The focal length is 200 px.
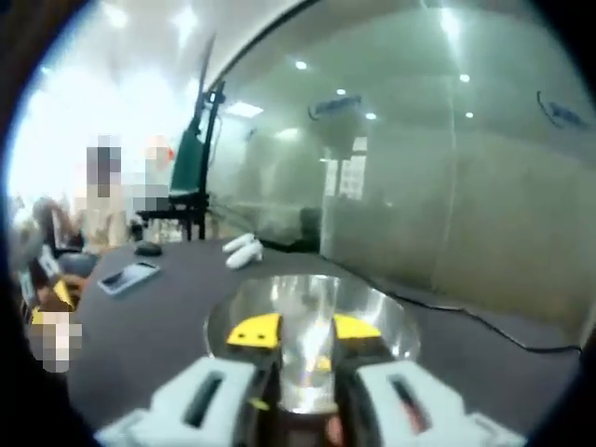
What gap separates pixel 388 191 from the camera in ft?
1.606

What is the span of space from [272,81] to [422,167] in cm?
91.6

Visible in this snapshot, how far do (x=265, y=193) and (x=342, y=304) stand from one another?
0.776 m

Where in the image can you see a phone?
(128,277)

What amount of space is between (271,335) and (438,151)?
50.2 centimetres

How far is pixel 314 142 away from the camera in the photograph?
67.0cm

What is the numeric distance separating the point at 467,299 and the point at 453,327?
140 mm

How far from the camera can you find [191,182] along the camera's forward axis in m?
0.743

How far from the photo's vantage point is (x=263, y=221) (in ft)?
3.112

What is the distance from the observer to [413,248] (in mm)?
444

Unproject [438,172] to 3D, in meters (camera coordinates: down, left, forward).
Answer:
(-0.128, -0.316, 0.381)

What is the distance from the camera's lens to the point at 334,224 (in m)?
0.643

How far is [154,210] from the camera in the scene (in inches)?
51.77

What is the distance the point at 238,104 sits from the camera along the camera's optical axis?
1.147m

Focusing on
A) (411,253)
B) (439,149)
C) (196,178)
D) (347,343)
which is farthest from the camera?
(196,178)

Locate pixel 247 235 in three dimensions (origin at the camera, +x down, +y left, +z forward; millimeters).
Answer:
(29, 190, 612)

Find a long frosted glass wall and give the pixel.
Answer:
(447,186)

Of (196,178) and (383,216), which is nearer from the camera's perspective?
(383,216)

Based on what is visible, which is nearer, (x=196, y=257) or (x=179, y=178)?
(x=196, y=257)
